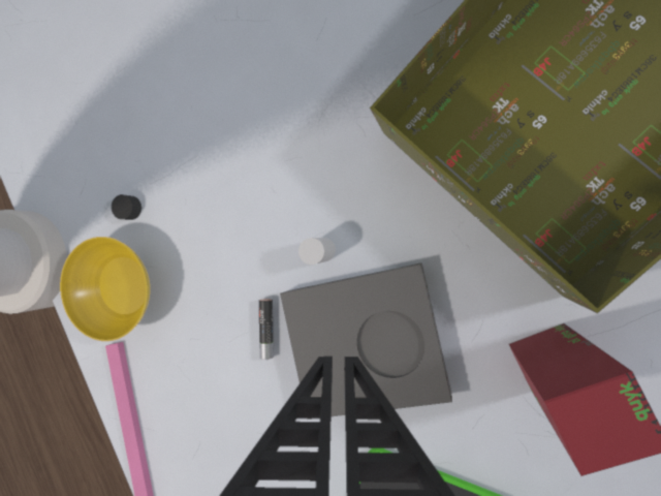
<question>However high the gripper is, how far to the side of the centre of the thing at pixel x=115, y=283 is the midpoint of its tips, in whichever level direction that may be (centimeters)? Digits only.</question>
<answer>22.0</answer>
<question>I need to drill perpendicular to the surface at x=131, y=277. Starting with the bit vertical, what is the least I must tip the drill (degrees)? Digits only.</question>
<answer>0</answer>
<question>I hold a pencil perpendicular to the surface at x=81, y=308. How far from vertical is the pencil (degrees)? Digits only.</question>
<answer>55</answer>
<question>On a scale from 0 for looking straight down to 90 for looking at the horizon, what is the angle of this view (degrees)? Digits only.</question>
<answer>15</answer>
